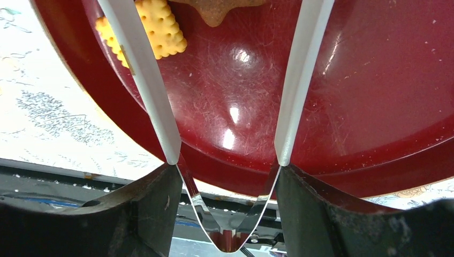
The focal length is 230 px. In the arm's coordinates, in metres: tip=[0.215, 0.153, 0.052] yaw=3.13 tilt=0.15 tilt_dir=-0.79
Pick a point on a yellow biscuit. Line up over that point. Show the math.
Yellow biscuit: pixel (167, 41)
Spot straight below the gripper: (234, 114)
Error right in the picture ~ -0.038 m
Error up in the picture ~ 0.062 m
Picture right, in the arm's axes = (cos(yaw), sin(yaw)) = (cos(3.13), sin(3.13)) = (-1.000, 0.012)
Picture up, in the arm's axes = (-sin(yaw), cos(yaw)) = (-0.012, -1.000)
Move = error right * picture right + error up * picture up = -0.038 * (-1.000, 0.012) + 0.062 * (-0.012, -1.000) = (0.037, -0.062) m
New position = tip + move = (0.215, 0.153) + (0.037, -0.062) = (0.252, 0.091) m
Length of the move = sqrt(0.037**2 + (-0.062)**2) = 0.072 m
Lined up already (within 0.02 m)? 0.072 >= 0.02, so no
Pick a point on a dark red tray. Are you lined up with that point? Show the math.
Dark red tray: pixel (374, 144)
Spot straight below the gripper: (234, 114)
Error right in the picture ~ 0.116 m
Error up in the picture ~ -0.025 m
Picture right, in the arm's axes = (cos(yaw), sin(yaw)) = (cos(3.13), sin(3.13)) = (-1.000, 0.012)
Picture up, in the arm's axes = (-sin(yaw), cos(yaw)) = (-0.012, -1.000)
Move = error right * picture right + error up * picture up = 0.116 * (-1.000, 0.012) + (-0.025) * (-0.012, -1.000) = (-0.116, 0.026) m
New position = tip + move = (0.215, 0.153) + (-0.116, 0.026) = (0.099, 0.179) m
Length of the move = sqrt((-0.116)**2 + 0.026**2) = 0.119 m
Lined up (within 0.02 m)? 0.119 >= 0.02, so no
